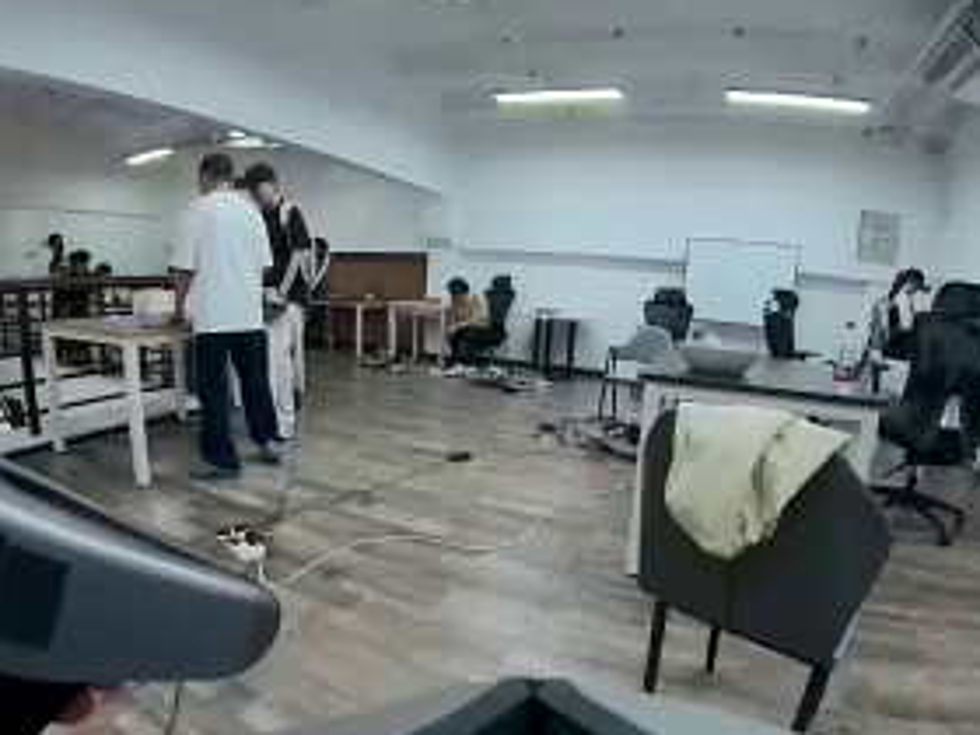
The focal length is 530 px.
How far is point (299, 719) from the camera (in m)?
1.051
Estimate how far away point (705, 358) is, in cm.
180.1
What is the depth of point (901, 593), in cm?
174.9
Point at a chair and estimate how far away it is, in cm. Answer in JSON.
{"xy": [782, 565], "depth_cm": 75.3}
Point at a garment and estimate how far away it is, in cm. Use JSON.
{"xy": [750, 474], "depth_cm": 67.5}
